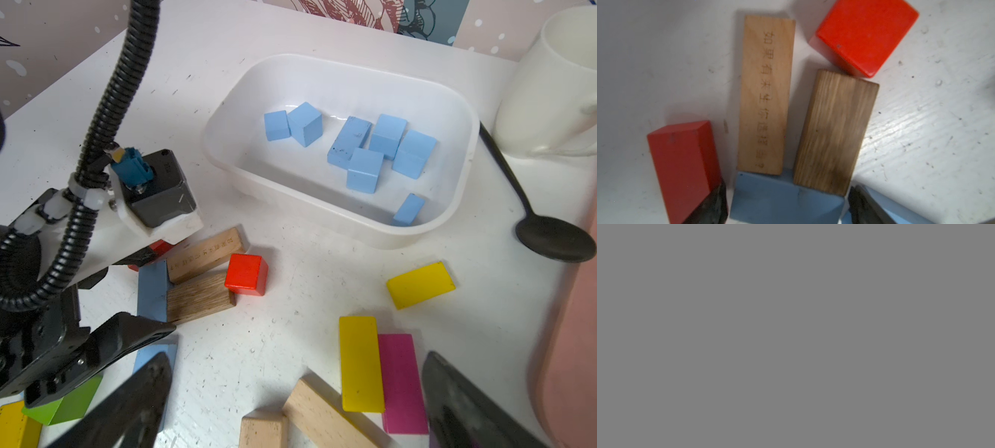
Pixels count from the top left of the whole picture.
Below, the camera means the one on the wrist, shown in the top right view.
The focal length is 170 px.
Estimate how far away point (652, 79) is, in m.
0.100
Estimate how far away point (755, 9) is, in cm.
9.2
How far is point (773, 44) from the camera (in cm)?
8.2
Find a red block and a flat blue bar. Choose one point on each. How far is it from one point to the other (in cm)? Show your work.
Red block: at (684, 172), depth ≈ 9.3 cm
Flat blue bar: at (781, 208), depth ≈ 9.5 cm
Offset across the image ≈ 5.7 cm
Depth offset = 9.5 − 9.3 = 0.2 cm
Distance = √(offset across the image² + depth offset²) = √(5.7² + 0.2²) = 5.7 cm
